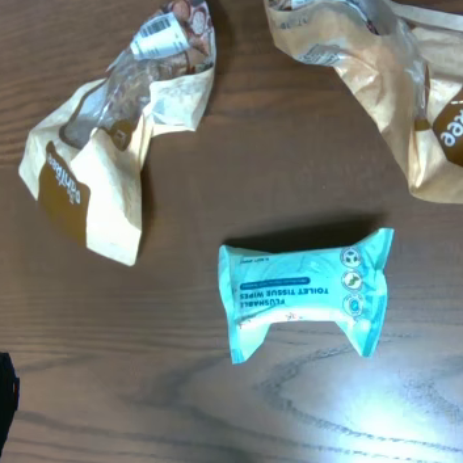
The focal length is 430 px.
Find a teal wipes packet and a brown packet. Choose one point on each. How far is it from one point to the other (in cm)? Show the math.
Teal wipes packet: pixel (320, 285), depth ≈ 27.6 cm
Brown packet: pixel (457, 80), depth ≈ 25.8 cm
Difference in the image plane ≈ 15.0 cm
Depth difference = 27.6 - 25.8 = 1.8 cm
Total distance = √(difference in the image plane² + depth difference²) = √(15.0² + 1.8²) = 15.1 cm
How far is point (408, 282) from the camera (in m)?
0.303
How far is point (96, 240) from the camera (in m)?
0.344
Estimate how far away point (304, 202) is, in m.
0.323
